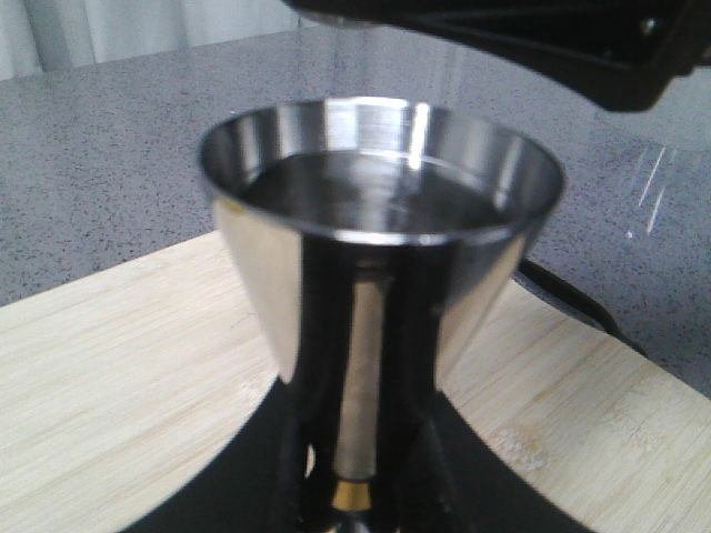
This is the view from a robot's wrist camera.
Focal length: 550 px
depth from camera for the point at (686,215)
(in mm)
383 mm.
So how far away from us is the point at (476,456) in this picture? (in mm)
73 mm.
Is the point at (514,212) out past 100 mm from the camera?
No.
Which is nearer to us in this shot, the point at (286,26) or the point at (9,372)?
The point at (9,372).
